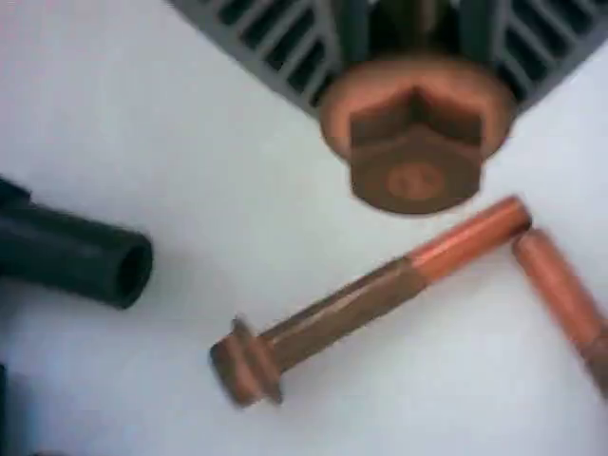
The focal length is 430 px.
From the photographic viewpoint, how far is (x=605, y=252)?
0.242 m

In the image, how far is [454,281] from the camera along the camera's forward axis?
240mm

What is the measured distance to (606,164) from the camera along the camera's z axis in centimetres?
22.8

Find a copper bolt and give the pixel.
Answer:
[414,142]

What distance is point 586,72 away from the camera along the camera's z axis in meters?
0.214

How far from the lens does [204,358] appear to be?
0.249 meters
